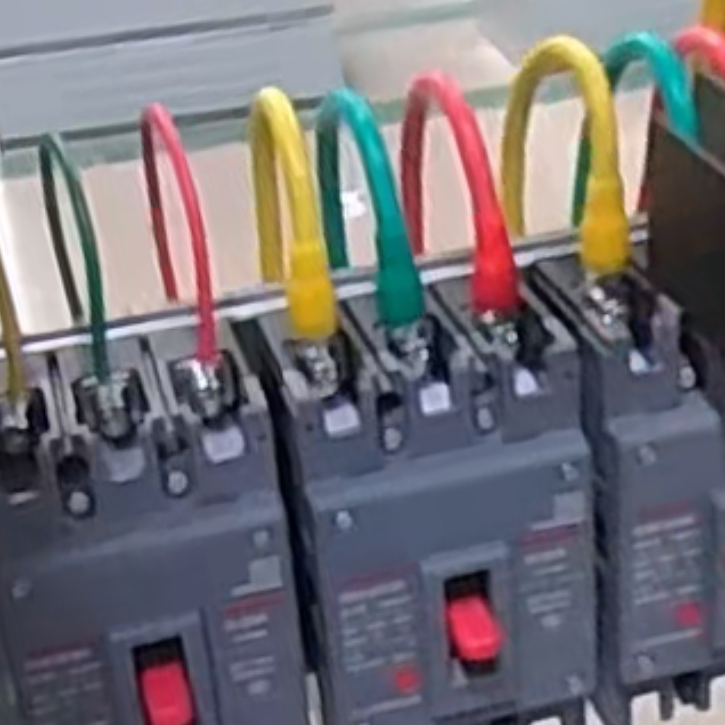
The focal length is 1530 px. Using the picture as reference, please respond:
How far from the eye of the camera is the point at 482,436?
15.74 inches

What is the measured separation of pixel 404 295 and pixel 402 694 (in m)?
0.108

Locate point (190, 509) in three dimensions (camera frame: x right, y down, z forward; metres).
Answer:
(-0.043, 0.037, 0.385)

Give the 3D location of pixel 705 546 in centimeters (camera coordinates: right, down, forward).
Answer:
(9.2, 5.0, 41.8)

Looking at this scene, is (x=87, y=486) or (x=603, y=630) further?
(x=603, y=630)

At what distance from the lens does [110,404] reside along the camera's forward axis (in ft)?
1.311

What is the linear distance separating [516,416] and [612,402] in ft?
0.090

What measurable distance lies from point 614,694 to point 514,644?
0.048 metres

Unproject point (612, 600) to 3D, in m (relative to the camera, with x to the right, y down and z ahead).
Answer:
(0.069, 0.066, 0.425)

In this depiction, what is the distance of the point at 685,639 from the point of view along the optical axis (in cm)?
43.2

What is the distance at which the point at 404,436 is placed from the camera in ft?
1.303

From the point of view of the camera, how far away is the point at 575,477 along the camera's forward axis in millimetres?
400

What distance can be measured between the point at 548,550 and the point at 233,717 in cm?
9.4

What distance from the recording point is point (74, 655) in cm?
38.5

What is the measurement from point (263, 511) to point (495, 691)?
0.279ft

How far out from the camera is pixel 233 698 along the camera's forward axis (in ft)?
1.319

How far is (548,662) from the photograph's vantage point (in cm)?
42.3

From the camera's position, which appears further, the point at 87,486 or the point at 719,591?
the point at 719,591

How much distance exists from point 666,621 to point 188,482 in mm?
141

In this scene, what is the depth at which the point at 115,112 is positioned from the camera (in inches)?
112.33
